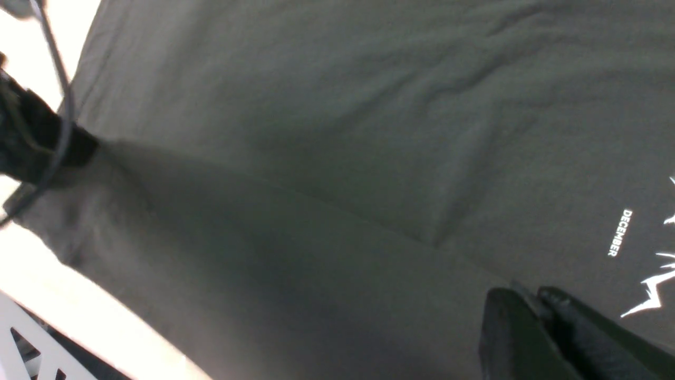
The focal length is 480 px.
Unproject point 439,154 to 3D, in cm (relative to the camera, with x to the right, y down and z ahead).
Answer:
(6.1, -2.9, 32.0)

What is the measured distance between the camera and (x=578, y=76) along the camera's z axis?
0.306 metres

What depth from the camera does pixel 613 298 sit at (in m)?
0.279

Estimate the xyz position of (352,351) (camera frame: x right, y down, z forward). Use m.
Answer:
(0.003, 0.100, 0.312)

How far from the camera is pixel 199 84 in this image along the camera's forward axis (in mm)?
379

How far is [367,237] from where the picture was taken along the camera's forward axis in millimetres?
322

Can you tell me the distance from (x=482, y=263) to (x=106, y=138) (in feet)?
1.015

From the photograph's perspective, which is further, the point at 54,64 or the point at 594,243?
the point at 54,64

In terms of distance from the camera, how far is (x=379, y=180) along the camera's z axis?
1.074ft

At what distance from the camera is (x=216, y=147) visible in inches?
14.38

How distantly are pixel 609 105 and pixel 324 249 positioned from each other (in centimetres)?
20.3

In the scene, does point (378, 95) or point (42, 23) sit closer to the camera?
point (378, 95)

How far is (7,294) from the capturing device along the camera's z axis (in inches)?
15.52

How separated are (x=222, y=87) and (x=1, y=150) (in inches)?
6.10

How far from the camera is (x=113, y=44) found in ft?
1.339

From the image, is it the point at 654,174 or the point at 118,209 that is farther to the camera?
the point at 118,209

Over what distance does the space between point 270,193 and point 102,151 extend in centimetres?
15.3

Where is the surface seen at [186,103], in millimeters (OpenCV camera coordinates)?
(-127, -75, 379)

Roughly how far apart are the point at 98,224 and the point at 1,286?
0.348 feet

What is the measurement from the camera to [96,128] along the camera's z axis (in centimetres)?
39.6

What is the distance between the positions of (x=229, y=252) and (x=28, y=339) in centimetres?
22.5
